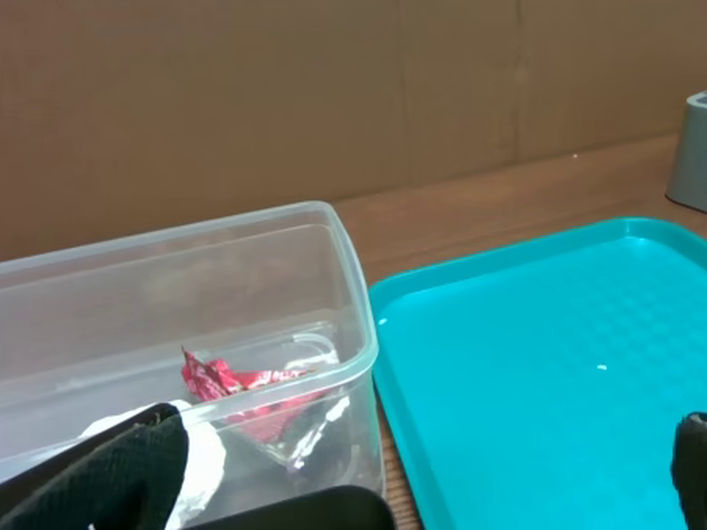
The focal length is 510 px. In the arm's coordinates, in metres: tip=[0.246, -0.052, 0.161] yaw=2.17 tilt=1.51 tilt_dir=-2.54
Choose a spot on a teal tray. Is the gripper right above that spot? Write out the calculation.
Teal tray: pixel (596, 330)
Going straight down, the gripper lands: below the image
Gap right in the image ~ 0.109 m
Gap up in the image ~ 0.228 m
Image right, in the arm's axes = (cos(yaw), sin(yaw)) = (cos(2.17), sin(2.17)) = (-0.564, 0.826)
Image up, in the arm's axes = (-sin(yaw), cos(yaw)) = (-0.826, -0.564)
Move = gap right * image right + gap up * image up = 0.109 * (-0.564, 0.826) + 0.228 * (-0.826, -0.564) = (-0.250, -0.039) m
Goal = tip + move = (0.246, -0.052) + (-0.250, -0.039) = (-0.004, -0.091) m
Distance to move = sqrt((-0.250)**2 + (-0.039)**2) = 0.253 m
Lined up (within 0.02 m)? 0.253 >= 0.02, so no
